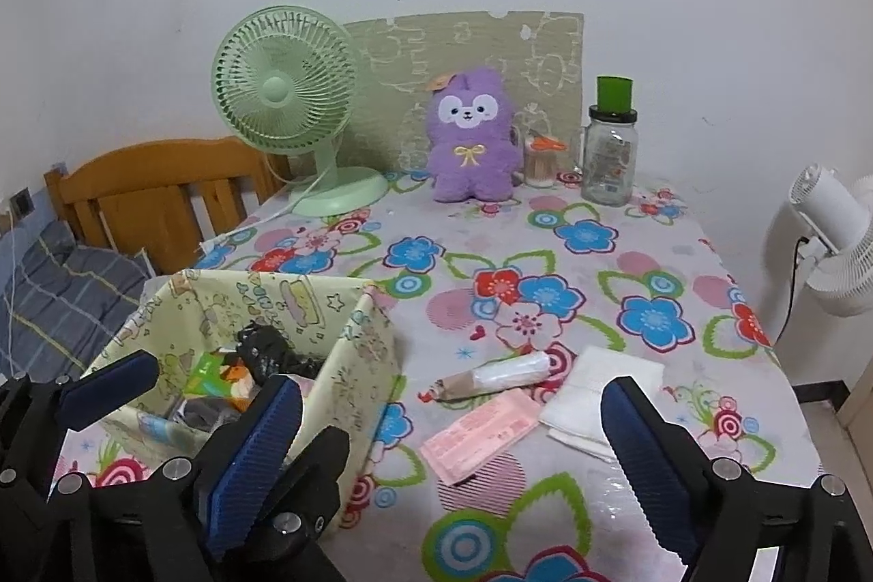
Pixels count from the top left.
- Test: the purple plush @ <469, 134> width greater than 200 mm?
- No
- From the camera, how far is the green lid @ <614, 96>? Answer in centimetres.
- About 52.8 cm
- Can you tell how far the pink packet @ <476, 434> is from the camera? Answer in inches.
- About 11.2 in
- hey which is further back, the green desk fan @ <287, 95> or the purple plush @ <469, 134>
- The purple plush
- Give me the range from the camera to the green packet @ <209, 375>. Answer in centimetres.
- About 30.9 cm
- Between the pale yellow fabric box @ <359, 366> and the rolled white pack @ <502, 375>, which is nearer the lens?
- The pale yellow fabric box
